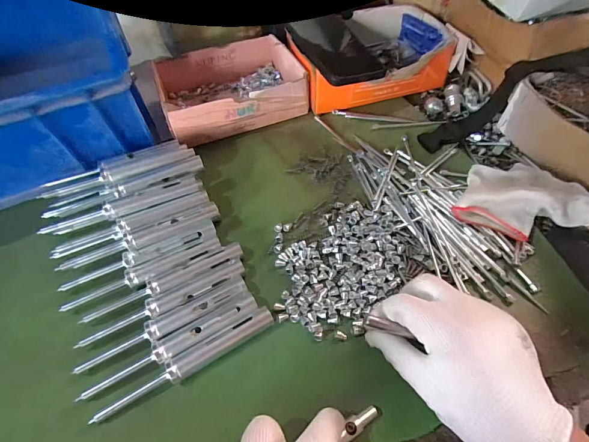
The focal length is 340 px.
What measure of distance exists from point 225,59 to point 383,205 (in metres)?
0.311

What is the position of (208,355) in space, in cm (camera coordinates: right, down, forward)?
(-6.7, 10.5, 26.4)

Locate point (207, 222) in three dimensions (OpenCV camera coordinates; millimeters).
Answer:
(-86, 1, 333)

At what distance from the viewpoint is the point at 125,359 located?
29.1 centimetres

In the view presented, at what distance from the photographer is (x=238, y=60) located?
48.6 centimetres

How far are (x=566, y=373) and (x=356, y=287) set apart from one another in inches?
6.63

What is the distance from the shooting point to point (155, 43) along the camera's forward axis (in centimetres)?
55.9

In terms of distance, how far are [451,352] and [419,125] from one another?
0.944ft

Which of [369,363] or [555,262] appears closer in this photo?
[369,363]

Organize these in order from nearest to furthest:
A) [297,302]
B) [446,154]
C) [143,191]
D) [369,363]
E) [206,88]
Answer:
1. [369,363]
2. [297,302]
3. [143,191]
4. [446,154]
5. [206,88]

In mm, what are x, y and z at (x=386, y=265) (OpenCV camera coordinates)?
(84, 40, 308)

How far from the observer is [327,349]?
0.272 m

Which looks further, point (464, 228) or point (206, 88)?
point (206, 88)

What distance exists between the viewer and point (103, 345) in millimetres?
293

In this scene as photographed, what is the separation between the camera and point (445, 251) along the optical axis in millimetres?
310

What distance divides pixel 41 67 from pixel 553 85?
627mm

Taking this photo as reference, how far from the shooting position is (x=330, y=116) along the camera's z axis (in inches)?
17.37

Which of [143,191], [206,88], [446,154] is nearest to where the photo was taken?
[143,191]

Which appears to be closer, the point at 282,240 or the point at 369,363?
the point at 369,363

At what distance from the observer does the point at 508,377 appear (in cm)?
19.6

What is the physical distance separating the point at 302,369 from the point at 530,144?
336 mm

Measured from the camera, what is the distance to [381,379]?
10.05 inches

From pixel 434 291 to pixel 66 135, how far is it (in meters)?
0.368
